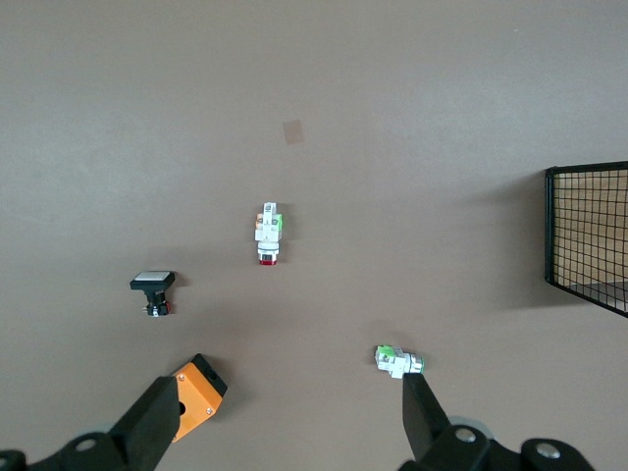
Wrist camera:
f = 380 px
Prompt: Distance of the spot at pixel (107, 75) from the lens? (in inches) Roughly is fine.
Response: Approx. 20 inches

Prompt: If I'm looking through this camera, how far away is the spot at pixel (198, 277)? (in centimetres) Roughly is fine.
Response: Approx. 54 centimetres

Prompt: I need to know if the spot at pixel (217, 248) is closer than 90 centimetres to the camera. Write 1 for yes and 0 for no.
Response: 1

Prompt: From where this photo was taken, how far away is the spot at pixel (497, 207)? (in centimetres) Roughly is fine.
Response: Approx. 51 centimetres

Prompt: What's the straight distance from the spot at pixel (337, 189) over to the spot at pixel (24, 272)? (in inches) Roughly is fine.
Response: Approx. 18 inches

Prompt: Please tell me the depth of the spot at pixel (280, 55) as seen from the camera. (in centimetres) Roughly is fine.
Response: Approx. 49 centimetres

